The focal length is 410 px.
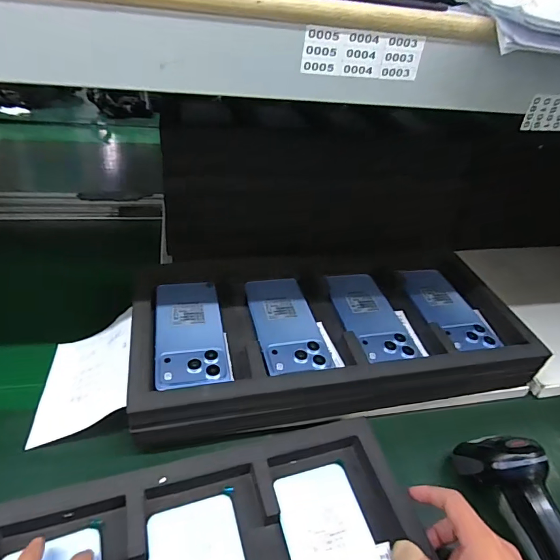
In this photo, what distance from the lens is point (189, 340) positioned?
1.475ft

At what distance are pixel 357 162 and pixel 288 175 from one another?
0.328 ft

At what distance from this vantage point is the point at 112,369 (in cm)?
46.0

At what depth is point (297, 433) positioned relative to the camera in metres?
0.45

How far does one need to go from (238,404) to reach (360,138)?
385 mm

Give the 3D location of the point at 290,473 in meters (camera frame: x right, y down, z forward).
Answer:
(0.010, 0.191, 0.416)

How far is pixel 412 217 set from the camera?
1.948ft

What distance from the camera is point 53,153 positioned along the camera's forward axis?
1.14 metres

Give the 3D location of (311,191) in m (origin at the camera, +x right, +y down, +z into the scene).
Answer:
(0.045, -0.128, 0.579)

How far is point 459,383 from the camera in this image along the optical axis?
47.4cm

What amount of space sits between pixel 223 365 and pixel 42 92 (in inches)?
42.32

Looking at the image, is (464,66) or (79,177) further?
(79,177)

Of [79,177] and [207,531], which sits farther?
[79,177]

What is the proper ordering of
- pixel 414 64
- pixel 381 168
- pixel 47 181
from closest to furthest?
pixel 414 64
pixel 381 168
pixel 47 181

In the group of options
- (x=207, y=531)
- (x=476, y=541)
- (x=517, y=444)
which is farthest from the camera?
(x=517, y=444)

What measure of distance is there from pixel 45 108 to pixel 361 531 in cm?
125.4

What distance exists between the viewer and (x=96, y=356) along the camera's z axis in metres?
0.48

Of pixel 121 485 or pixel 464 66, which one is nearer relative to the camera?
pixel 464 66

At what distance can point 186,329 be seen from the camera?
18.16 inches

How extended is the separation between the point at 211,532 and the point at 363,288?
0.33 metres

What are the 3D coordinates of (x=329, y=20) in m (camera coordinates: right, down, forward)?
(0.033, -0.173, 0.261)

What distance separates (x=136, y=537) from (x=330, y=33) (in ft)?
1.34

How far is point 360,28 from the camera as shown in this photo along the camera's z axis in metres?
0.27
